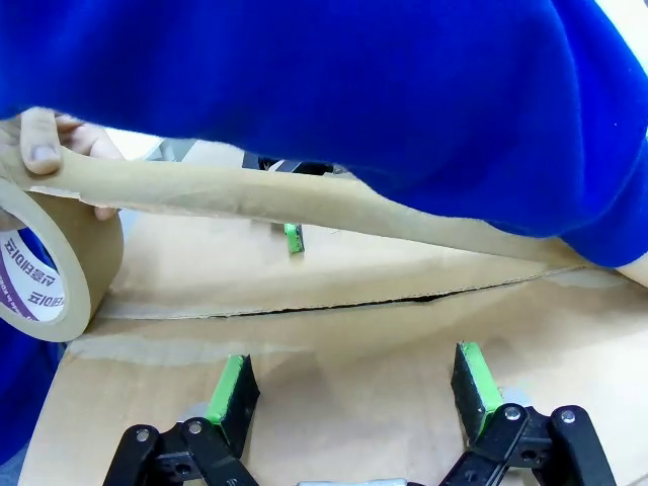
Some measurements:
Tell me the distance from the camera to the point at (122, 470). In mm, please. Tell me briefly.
125 millimeters.

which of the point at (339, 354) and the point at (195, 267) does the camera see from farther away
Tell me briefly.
That's the point at (195, 267).

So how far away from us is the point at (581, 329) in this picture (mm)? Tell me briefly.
Around 255 millimeters.

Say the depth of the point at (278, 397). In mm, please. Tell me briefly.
Depth: 253 millimeters.

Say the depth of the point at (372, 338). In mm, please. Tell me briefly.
The point at (372, 338) sits about 283 millimeters away.

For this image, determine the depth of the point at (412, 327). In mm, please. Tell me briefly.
Estimated at 287 millimeters.

